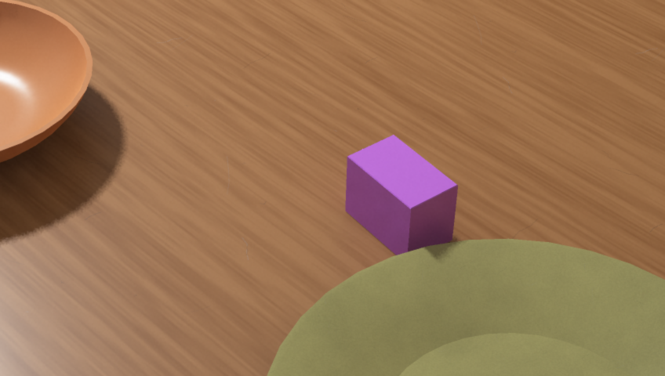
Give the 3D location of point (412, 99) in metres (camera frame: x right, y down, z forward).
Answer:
(0.044, -0.049, 0.732)

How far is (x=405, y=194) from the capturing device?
2.018 feet

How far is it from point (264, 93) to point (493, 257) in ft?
0.606

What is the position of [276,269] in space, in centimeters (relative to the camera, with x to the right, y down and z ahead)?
(-2.6, 3.8, 62.7)

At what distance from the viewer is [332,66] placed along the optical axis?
2.474 ft

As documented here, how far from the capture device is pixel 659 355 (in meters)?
0.577

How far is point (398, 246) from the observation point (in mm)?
630

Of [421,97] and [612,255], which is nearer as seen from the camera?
[612,255]

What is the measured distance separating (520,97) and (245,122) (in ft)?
0.502

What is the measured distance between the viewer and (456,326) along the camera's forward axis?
1.942ft

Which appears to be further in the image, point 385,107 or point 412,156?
point 385,107

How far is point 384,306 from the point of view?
1.939ft

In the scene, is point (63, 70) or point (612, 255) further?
point (63, 70)

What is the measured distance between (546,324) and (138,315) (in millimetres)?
184

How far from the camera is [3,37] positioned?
2.431 ft

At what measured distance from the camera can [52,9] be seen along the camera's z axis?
2.603 feet

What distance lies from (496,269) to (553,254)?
2.8 centimetres
